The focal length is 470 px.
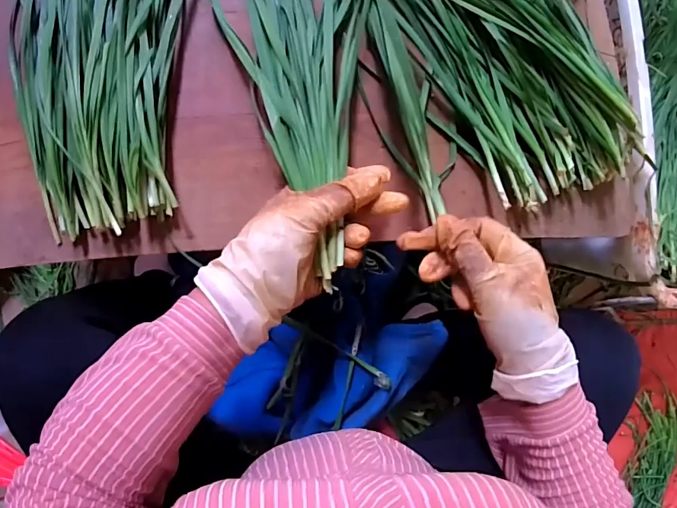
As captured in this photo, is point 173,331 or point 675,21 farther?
point 675,21

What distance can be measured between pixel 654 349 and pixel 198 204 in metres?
1.041

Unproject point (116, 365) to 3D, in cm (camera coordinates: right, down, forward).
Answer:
(-14.3, 6.7, 26.7)

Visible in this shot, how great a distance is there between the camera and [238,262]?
0.301m

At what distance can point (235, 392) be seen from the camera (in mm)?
534

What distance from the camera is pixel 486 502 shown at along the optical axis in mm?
289

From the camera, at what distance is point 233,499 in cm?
29.6

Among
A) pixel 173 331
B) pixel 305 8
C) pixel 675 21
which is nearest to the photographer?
pixel 173 331

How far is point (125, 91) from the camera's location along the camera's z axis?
13.39 inches

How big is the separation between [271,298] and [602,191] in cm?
38.8

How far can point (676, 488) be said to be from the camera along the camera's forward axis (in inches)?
35.87

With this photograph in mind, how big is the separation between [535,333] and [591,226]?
9.82 inches

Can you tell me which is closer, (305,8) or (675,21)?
(305,8)

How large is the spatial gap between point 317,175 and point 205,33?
0.630ft

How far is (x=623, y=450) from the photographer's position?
84.9 cm

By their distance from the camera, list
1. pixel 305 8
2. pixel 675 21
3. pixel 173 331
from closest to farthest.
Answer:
pixel 173 331, pixel 305 8, pixel 675 21

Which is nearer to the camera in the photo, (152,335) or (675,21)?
(152,335)

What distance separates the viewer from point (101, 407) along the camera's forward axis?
246 mm

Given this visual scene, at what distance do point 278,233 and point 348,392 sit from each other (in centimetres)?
24.7

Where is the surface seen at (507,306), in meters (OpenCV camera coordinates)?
(0.110, 0.034, 0.290)

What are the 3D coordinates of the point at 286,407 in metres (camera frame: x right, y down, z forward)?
(-0.064, 0.180, 0.533)

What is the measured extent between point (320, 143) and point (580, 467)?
31.3 cm

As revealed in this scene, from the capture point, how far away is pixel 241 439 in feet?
1.786
